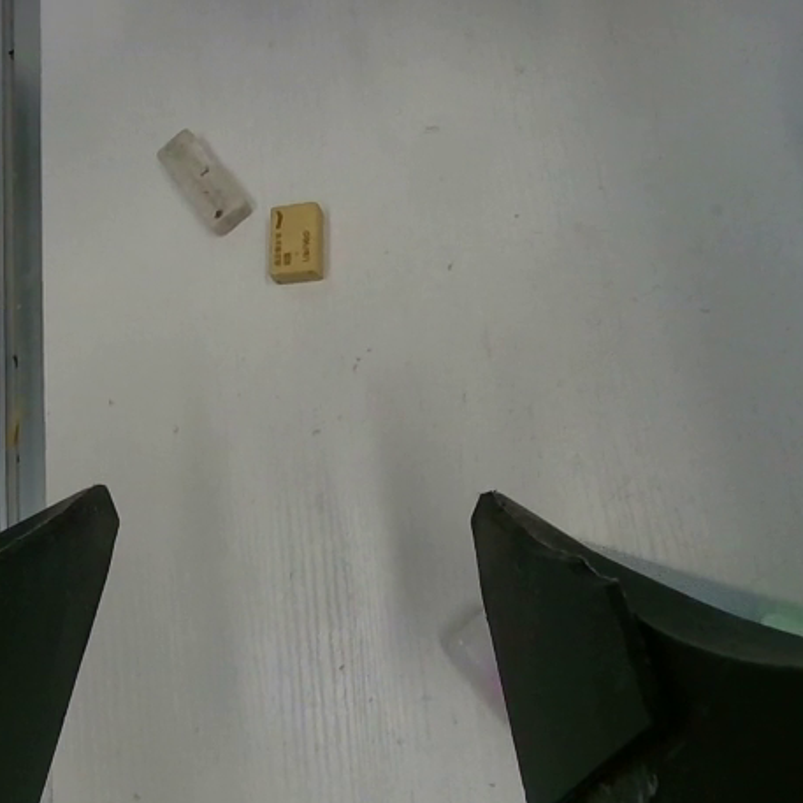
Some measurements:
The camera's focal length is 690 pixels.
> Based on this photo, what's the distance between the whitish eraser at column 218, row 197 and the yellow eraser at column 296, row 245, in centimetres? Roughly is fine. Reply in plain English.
As the crow flies, the whitish eraser at column 218, row 197 to the yellow eraser at column 296, row 245 is 5 cm.
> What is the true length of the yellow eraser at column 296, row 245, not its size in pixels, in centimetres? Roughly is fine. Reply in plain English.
Judging from the image, the yellow eraser at column 296, row 245 is about 3 cm long.
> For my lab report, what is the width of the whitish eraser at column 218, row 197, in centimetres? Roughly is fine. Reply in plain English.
For the whitish eraser at column 218, row 197, the width is 2 cm.
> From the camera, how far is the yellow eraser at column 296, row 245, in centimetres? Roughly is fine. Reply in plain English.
The distance between the lens and the yellow eraser at column 296, row 245 is 30 cm.
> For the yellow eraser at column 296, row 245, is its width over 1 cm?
Yes
